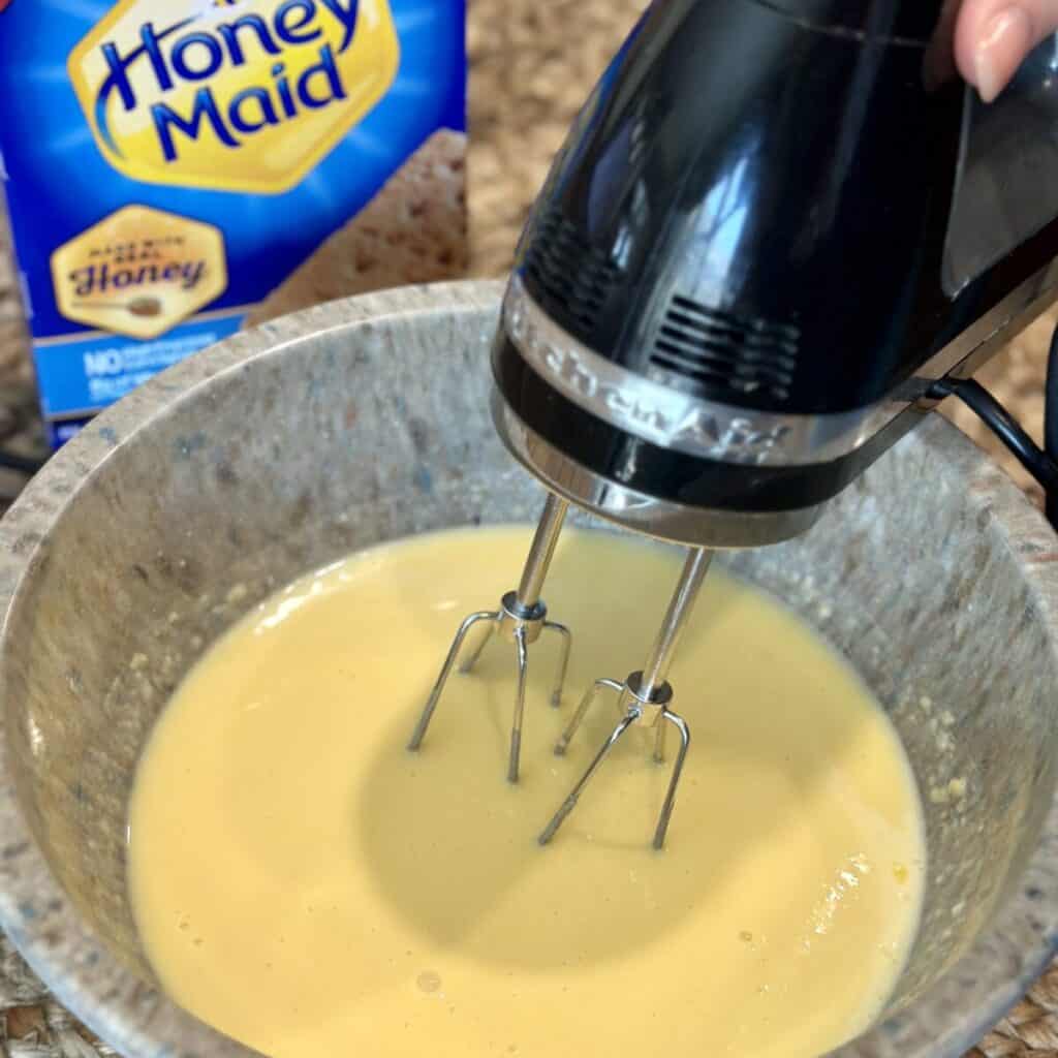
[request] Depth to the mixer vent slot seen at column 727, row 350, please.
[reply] 50.1 cm
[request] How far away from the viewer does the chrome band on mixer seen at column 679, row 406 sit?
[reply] 50.8 cm
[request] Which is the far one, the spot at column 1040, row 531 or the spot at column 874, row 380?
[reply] the spot at column 1040, row 531
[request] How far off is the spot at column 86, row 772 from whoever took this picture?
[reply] 65.7 cm
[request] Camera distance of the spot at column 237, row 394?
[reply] 70.9 cm
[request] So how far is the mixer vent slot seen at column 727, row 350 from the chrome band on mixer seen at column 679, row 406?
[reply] 1.8 cm
